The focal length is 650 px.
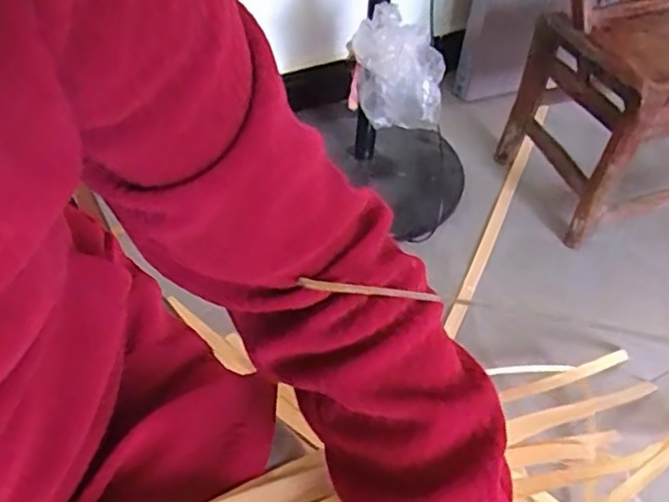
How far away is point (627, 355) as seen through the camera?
3.141 ft

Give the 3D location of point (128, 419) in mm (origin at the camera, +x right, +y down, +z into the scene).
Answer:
(-126, 103, 395)

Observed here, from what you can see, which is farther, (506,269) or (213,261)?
(506,269)

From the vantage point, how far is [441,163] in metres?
1.216

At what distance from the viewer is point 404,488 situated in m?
0.290

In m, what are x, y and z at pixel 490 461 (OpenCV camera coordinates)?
(0.069, 0.093, 0.282)

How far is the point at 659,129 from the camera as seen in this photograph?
0.980 m

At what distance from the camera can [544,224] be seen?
47.64 inches

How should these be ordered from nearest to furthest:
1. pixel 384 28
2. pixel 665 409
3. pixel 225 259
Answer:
1. pixel 225 259
2. pixel 665 409
3. pixel 384 28

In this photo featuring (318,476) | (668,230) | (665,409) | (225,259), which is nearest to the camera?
(225,259)

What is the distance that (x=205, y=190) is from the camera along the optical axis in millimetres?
242

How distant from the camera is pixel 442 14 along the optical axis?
1410mm

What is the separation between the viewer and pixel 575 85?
1053 millimetres

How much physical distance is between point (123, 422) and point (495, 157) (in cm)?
104.5

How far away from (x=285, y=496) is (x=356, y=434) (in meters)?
0.064

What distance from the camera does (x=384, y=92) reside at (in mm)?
1023

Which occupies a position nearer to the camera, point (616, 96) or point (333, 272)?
point (333, 272)

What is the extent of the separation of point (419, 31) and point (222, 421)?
815 millimetres

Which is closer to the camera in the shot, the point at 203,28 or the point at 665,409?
the point at 203,28

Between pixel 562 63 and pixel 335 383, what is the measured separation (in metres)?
0.944

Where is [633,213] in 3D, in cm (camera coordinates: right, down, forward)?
(52.8, -6.6, 113.8)

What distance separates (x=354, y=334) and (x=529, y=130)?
3.259ft
